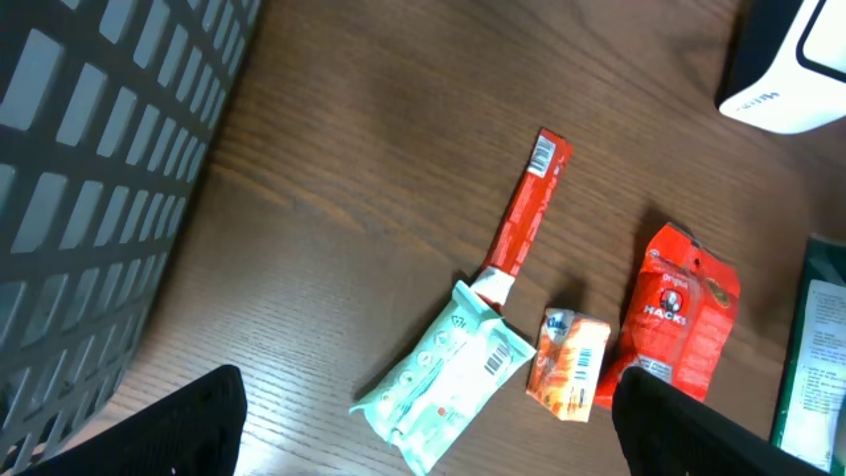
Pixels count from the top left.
Prompt: To slide the package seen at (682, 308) toward the centre of the photo, which side of it should I push, left or right?
Response: right

Prompt: Suppose a robot drags the package a little to the left. Relative to the image, is that toward the centre or away from the centre?
Response: toward the centre

